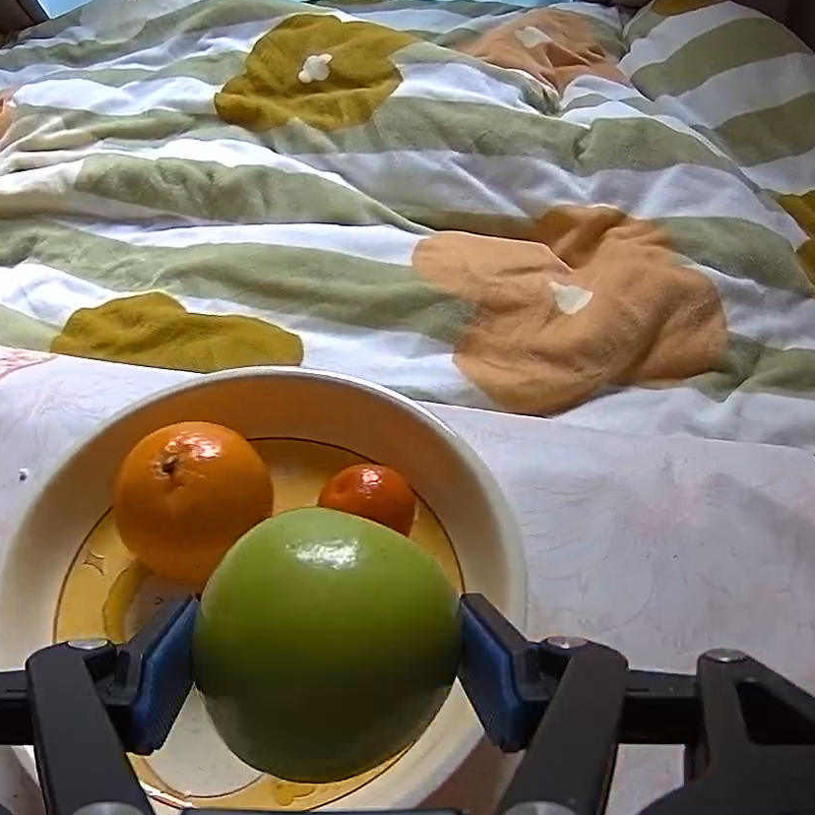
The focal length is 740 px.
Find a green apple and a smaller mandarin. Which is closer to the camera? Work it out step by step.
Green apple: pixel (329, 631), depth ≈ 11.4 cm
Smaller mandarin: pixel (378, 493), depth ≈ 26.7 cm
Depths: 11.4 < 26.7
Closer to the camera: green apple
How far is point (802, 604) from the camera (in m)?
0.249
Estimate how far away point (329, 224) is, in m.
0.696
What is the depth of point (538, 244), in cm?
66.9
